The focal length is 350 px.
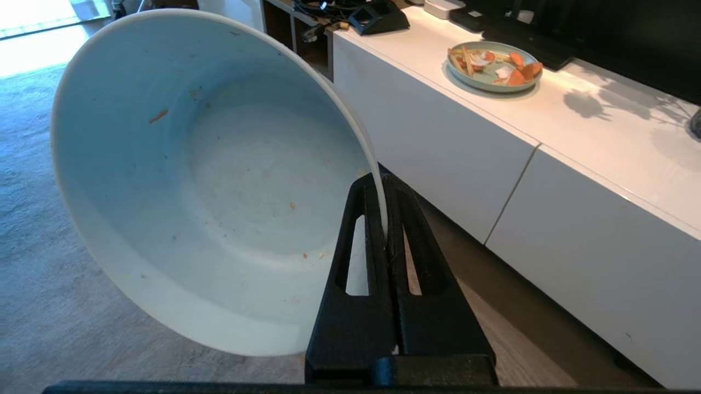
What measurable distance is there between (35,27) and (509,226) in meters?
2.399

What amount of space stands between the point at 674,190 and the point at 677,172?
0.053 metres

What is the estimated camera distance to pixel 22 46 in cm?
166.2

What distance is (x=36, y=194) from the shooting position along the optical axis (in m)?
1.050

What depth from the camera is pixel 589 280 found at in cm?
65.6

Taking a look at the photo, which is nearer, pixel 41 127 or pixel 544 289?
pixel 544 289

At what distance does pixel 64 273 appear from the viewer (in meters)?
0.880

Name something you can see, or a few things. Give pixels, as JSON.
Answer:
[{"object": "bowl", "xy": [213, 180]}]

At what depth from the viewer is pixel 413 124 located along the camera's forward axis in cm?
82.9

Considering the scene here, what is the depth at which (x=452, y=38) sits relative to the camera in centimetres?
88.4

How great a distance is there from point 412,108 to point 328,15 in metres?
0.370

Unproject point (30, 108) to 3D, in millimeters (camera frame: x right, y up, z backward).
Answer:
(-1225, 348, -1344)

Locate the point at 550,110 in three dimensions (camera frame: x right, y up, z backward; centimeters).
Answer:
(39.1, 17.5, -69.1)

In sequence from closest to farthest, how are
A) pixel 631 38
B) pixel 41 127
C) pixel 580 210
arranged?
pixel 580 210 → pixel 631 38 → pixel 41 127

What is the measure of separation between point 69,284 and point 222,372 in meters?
0.465

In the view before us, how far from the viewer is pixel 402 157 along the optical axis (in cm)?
93.3

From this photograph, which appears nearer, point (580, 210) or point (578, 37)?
point (580, 210)

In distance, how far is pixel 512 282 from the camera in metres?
0.903
